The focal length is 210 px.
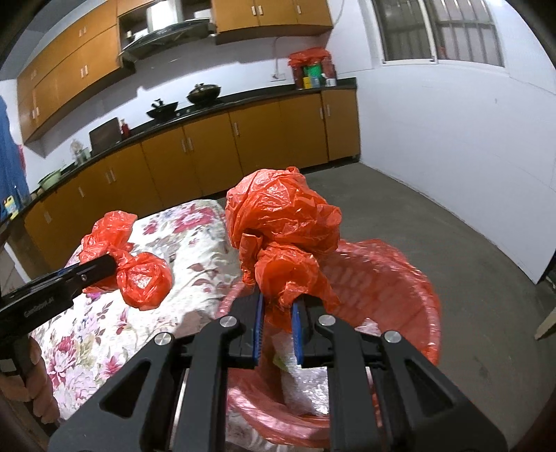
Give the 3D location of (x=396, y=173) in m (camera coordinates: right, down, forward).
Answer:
(0.985, -0.433, 1.546)

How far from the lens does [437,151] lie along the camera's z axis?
104.8 centimetres

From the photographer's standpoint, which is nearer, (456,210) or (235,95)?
(456,210)

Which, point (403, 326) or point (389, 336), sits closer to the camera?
point (389, 336)

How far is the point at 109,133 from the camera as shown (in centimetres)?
157.8

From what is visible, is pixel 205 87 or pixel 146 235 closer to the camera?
pixel 146 235

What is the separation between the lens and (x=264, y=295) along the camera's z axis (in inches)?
4.00

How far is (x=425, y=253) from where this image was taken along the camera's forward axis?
0.879 m

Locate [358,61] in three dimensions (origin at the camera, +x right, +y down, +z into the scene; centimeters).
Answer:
(71.4, -144.1, 137.0)

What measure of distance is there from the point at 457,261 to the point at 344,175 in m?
1.216

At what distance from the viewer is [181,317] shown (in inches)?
10.06

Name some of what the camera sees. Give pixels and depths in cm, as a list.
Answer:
- red-lined bin [409, 277]: 24.5 cm
- orange plastic bag [281, 223]: 10.9 cm

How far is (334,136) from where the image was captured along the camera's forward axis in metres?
1.797

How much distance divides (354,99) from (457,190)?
4.023ft

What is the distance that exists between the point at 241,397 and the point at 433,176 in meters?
1.580

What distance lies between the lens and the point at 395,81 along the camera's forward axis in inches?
44.58

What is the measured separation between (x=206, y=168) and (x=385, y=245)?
1.610 meters

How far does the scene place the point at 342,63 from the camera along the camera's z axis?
5.213 feet
